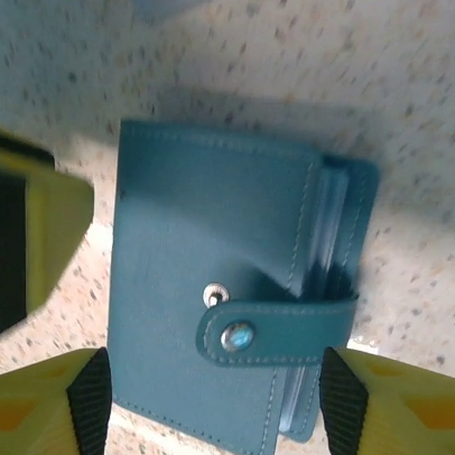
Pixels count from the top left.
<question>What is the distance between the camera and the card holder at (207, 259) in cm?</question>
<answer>13.9</answer>
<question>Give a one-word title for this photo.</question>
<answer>Wallet</answer>
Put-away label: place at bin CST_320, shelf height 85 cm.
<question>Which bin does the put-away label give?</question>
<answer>Bin CST_320</answer>
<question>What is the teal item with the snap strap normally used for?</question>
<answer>It is normally used for carrying cards and money.</answer>
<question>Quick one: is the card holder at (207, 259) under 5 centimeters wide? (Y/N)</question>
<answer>N</answer>
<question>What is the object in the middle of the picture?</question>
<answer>It is a teal wallet with a snap-fastened strap.</answer>
